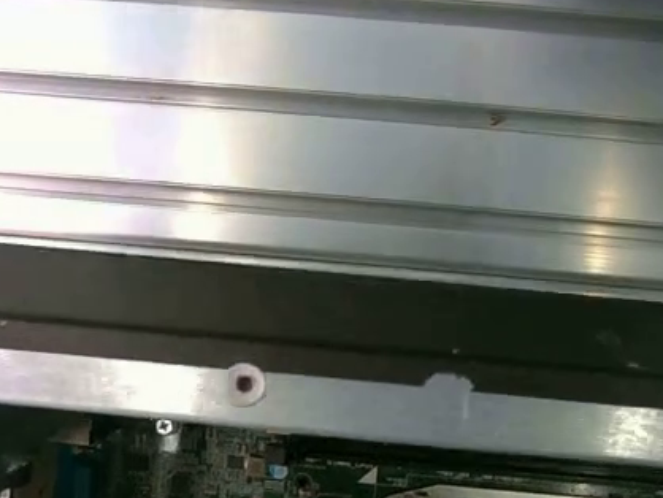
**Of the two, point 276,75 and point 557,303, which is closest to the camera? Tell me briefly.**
Point 557,303, by the look of it.

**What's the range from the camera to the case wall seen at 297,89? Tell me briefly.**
Close to 254 mm.

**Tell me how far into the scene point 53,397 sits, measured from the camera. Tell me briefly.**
71 mm.

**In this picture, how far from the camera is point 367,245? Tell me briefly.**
Approximately 250 mm.

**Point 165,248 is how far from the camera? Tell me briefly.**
Looks like 248 mm.

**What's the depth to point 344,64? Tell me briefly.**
The camera is 254 mm from point 344,64.

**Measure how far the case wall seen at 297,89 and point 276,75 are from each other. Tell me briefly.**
It comes to 10 mm.

